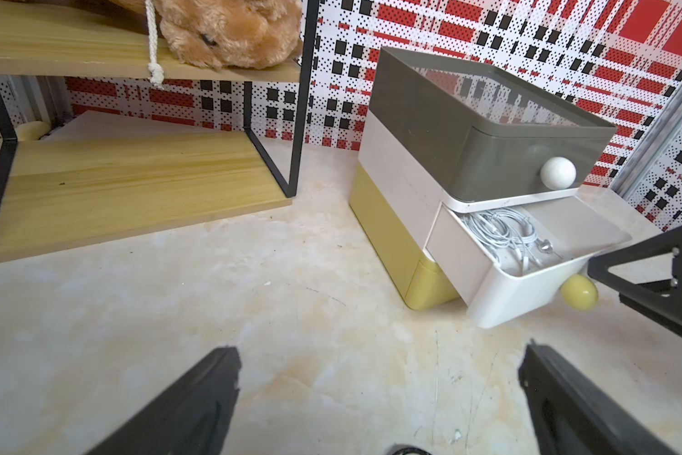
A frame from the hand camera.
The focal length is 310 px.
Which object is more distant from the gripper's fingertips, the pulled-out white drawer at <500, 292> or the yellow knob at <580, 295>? The yellow knob.
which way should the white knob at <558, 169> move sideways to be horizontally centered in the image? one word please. Left.
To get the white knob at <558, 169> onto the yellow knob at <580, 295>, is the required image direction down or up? Down.
